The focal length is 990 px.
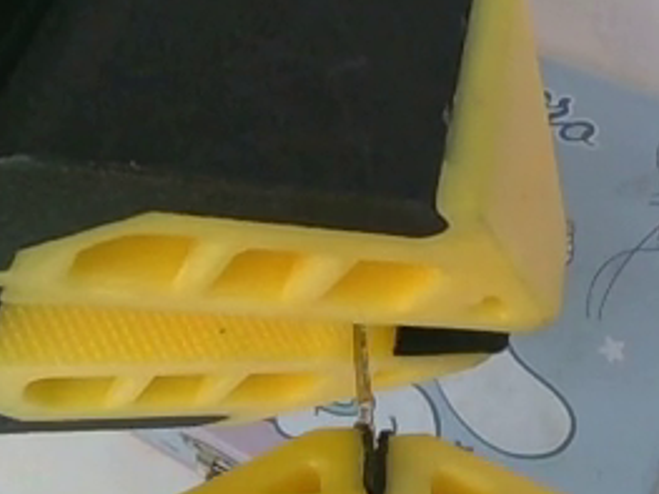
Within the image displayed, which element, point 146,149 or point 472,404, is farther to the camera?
point 472,404

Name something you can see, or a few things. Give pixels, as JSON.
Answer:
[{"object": "key", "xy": [367, 394]}]

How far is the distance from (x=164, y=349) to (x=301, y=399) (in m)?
0.024

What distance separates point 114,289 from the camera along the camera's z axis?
0.279ft

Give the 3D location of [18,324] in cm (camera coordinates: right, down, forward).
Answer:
(-3.0, 0.7, 9.8)

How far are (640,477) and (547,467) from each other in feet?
0.063

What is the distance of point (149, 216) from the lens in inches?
2.89

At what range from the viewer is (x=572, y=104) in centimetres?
25.2

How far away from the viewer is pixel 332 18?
0.083 metres

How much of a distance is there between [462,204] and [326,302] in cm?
1.8

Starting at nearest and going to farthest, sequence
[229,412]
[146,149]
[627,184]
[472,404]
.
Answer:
[146,149], [229,412], [472,404], [627,184]

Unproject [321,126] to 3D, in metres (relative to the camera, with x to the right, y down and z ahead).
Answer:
(-0.001, -0.010, 0.078)

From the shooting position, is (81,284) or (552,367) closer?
(81,284)

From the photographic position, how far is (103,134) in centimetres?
6.9

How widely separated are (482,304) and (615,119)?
165 millimetres

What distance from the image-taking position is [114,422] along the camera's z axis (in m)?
0.120

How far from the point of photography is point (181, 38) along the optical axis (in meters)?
0.075

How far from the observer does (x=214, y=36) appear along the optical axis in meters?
0.077
